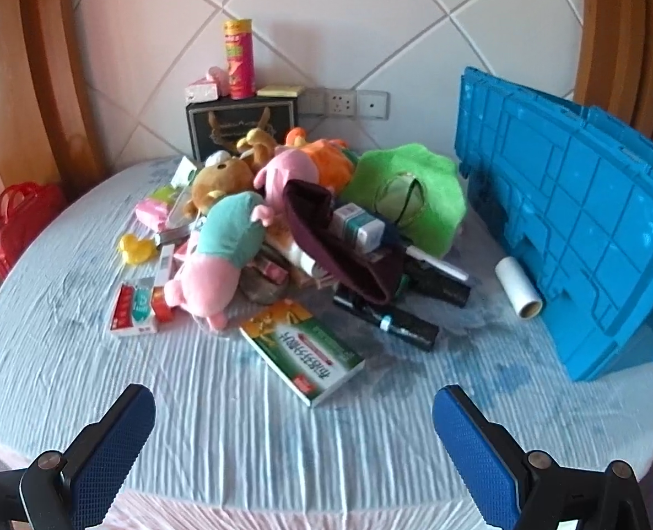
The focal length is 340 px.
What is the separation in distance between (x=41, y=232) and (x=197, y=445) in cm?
79.8

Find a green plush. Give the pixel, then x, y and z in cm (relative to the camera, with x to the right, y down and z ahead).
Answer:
(412, 193), at (13.4, -11.1, 50.8)

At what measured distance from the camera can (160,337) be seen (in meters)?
0.42

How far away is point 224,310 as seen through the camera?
464mm

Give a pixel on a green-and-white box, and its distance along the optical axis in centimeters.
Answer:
[305,350], 39.4 centimeters

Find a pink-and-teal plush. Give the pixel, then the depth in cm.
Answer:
[219,259], 40.3 cm

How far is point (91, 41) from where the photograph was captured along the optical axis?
2.140 ft

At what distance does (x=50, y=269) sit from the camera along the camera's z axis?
0.52 meters

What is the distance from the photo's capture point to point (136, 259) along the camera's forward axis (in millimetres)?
526

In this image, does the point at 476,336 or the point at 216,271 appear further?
the point at 476,336

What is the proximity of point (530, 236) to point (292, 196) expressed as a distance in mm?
335

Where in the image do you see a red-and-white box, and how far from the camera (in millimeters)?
(136, 306), 437 millimeters

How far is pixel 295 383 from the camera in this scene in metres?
0.36

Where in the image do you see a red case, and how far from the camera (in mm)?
(21, 221), 623 mm

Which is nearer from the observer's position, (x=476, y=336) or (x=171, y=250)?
(x=476, y=336)

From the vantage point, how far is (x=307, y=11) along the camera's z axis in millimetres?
696

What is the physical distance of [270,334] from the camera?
41.0 cm

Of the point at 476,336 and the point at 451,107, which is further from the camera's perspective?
the point at 451,107

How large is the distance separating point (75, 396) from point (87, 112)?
0.84 meters

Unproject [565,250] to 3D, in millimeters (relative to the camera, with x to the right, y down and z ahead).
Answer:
(302, -24, 351)

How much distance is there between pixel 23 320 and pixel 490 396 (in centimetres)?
74.6

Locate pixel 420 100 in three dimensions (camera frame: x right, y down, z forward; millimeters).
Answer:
(272, -464, 856)

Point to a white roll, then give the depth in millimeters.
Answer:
(519, 287), 463 millimeters
